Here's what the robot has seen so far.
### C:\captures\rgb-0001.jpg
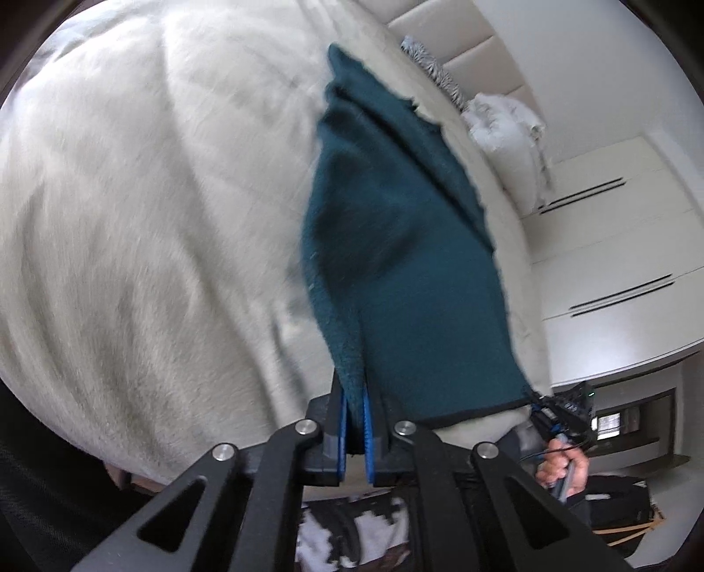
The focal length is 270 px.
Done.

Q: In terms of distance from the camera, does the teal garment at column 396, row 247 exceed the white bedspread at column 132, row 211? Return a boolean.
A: true
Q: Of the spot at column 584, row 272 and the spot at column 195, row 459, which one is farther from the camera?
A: the spot at column 584, row 272
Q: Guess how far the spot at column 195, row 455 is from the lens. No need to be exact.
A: 9 centimeters
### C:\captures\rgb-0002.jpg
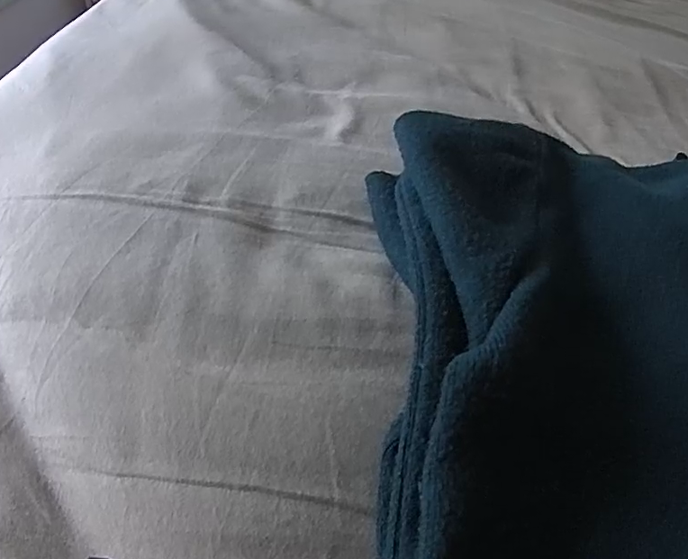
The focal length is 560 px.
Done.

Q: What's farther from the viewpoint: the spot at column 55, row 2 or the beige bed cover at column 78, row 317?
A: the spot at column 55, row 2
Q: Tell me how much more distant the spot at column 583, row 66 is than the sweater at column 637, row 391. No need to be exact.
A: 29 centimeters
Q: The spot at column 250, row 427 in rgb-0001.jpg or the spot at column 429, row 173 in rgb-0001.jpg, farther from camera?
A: the spot at column 429, row 173 in rgb-0001.jpg
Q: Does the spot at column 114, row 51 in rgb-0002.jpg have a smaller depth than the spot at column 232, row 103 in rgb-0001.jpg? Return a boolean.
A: false
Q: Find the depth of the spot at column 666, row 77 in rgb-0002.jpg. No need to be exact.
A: 47 centimeters
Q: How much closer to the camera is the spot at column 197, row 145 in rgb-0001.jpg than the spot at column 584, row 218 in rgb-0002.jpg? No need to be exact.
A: 10 centimeters
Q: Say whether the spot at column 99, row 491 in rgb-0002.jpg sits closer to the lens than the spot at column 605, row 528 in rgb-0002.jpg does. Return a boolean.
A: false
